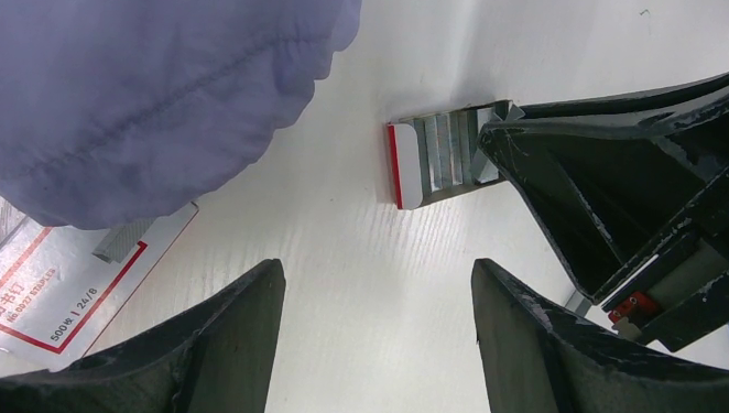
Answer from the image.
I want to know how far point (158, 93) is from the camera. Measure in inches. About 4 inches.
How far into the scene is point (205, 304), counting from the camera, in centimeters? About 11 centimeters.
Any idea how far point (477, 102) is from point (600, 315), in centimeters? About 18 centimeters.
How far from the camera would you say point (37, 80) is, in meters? About 0.09 meters.
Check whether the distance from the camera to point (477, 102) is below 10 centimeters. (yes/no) No.
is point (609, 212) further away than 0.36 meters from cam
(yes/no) No.
